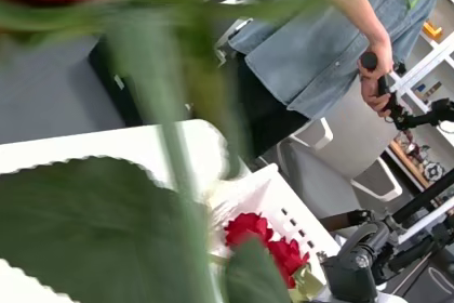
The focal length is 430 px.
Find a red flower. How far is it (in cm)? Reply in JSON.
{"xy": [249, 222], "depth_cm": 69.3}
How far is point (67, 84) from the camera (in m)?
2.00
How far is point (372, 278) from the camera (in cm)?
15.6
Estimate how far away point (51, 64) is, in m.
2.03
